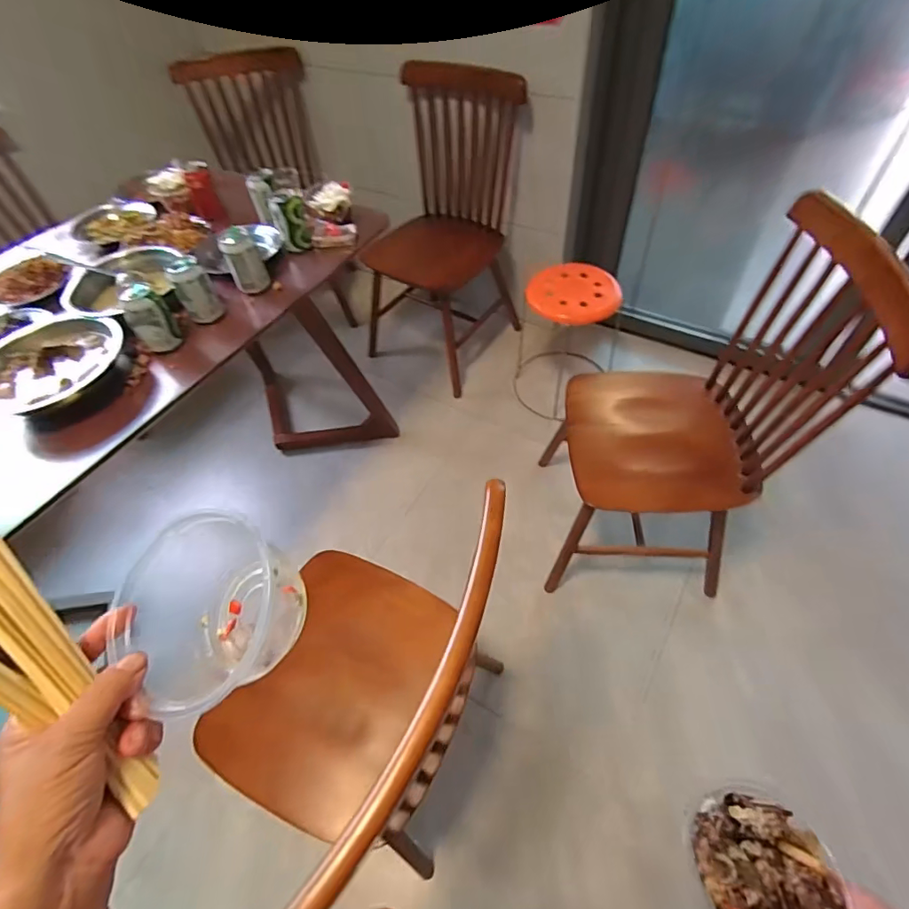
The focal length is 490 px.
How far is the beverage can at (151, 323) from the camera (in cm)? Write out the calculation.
Endpoints: (130, 283), (169, 353)
True span ≈ 14.3 cm
Span in pixels = sqrt((169 - 130)^2 + (353 - 283)^2) = 80 px
Distance = focal length * true span / span in pixels = 490 * 14.3 / 80 = 87.6 cm
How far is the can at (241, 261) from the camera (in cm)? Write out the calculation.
Endpoints: (228, 227), (260, 294)
True span ≈ 14.8 cm
Span in pixels = sqrt((260 - 228)^2 + (294 - 227)^2) = 74 px
Distance = focal length * true span / span in pixels = 490 * 14.8 / 74 = 98.0 cm
